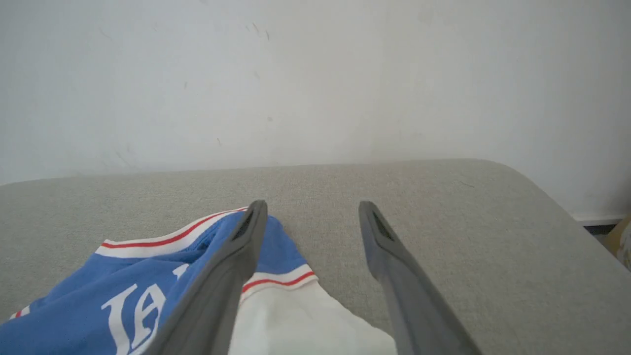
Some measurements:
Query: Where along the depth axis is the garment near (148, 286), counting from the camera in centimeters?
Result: 18.6 cm
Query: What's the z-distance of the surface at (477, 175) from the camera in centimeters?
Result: 37.5 cm
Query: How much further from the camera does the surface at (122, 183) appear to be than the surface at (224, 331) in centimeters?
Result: 35.4 cm
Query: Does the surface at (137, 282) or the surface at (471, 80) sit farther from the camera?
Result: the surface at (471, 80)
